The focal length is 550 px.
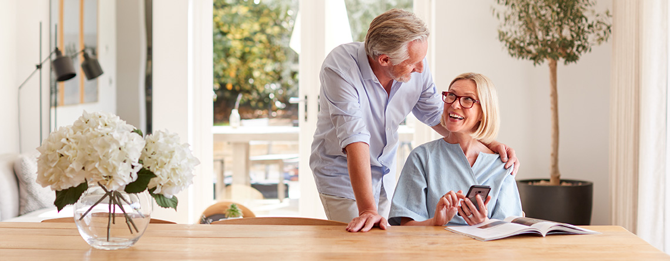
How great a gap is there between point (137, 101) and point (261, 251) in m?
2.82

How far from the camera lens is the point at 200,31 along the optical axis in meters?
3.96

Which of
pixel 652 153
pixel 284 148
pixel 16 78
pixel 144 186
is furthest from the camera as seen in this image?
pixel 284 148

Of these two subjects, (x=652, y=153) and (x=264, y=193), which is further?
(x=264, y=193)

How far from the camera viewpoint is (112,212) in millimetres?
1249

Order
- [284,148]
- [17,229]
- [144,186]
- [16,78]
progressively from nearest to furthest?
[144,186] → [17,229] → [16,78] → [284,148]

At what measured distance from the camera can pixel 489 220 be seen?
163cm

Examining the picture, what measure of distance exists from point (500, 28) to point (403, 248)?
2696 mm

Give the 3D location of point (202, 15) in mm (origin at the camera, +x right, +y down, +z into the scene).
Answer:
(-960, -834, 3967)

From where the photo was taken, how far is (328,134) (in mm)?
2006

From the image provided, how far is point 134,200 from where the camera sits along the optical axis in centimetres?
126

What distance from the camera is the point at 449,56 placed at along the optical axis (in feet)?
12.3

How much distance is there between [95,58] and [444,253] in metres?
3.07

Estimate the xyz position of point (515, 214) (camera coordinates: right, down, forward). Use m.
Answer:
(0.62, 0.29, 1.88)

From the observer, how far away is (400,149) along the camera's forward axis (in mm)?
4086

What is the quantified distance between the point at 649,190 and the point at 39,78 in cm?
367

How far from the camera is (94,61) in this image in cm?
337

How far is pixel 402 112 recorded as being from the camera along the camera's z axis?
6.88ft

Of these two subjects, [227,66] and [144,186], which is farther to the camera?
[227,66]

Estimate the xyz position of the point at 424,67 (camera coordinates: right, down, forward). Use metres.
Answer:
(0.31, -0.22, 1.92)

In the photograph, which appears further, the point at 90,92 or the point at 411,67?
the point at 90,92

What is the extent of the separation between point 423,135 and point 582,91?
110 cm

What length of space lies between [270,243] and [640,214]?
2.43m
